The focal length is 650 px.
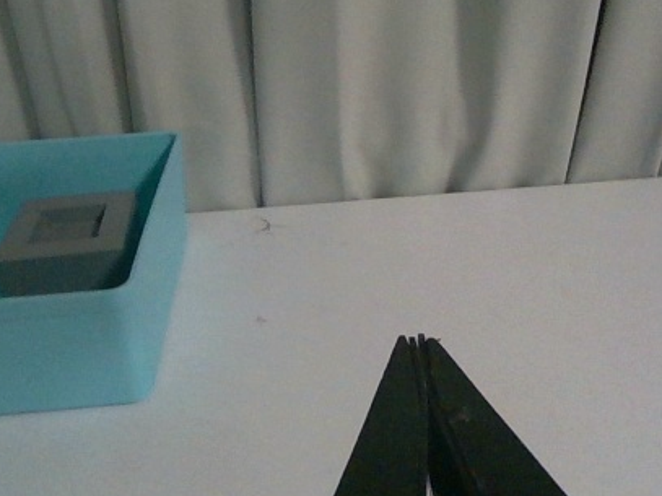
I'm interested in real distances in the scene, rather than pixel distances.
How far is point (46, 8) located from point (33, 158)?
0.445 feet

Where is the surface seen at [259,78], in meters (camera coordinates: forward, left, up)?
(0.590, 0.066, 0.156)

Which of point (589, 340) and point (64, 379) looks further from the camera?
point (589, 340)

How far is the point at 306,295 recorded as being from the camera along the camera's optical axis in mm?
555

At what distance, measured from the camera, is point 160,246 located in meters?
0.485

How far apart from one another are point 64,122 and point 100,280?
0.198 meters

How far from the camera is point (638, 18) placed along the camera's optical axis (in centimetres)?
57.4

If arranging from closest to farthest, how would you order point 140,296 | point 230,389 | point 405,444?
point 405,444
point 140,296
point 230,389

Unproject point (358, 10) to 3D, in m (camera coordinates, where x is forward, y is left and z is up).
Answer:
(0.557, -0.024, 0.209)

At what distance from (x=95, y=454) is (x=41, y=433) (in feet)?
0.151

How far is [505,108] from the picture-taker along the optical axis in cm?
62.6

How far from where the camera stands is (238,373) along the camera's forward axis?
19.05 inches

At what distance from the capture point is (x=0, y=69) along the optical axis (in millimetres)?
563

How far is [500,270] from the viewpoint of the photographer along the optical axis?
1.887ft

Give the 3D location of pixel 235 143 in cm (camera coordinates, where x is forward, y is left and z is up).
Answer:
(63.2, 9.4, 10.3)

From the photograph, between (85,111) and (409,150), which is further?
(409,150)

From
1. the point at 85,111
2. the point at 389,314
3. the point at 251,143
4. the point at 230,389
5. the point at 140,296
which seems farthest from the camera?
the point at 251,143

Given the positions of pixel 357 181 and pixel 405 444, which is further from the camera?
pixel 357 181

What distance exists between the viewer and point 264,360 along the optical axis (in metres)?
0.494

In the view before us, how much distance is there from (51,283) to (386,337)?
0.253 meters

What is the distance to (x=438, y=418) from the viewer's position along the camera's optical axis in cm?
8.1

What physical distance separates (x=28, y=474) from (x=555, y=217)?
50.4 cm

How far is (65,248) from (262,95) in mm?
231
